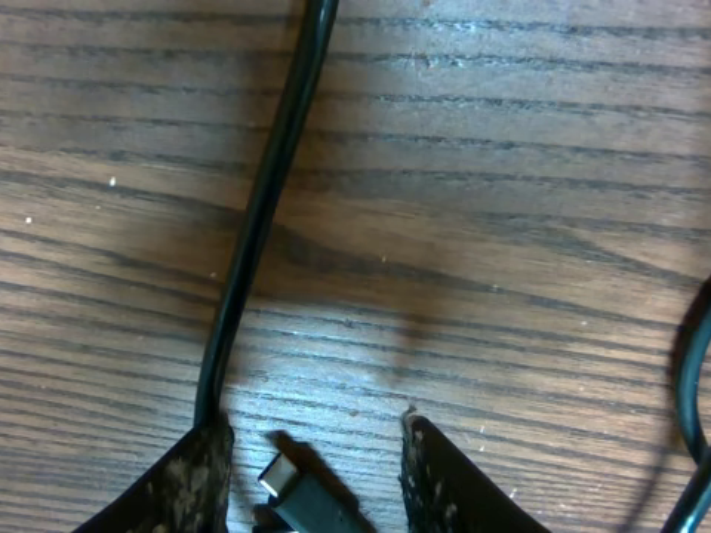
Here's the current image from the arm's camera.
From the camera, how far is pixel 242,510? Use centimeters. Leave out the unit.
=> 11.8
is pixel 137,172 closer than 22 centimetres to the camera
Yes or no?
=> Yes
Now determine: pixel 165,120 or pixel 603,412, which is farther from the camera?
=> pixel 603,412
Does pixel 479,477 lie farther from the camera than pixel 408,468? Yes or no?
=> No
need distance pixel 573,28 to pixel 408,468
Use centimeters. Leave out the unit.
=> 8.4
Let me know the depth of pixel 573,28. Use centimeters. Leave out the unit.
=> 8.7
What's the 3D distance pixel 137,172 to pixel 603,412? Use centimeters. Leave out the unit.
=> 11.4
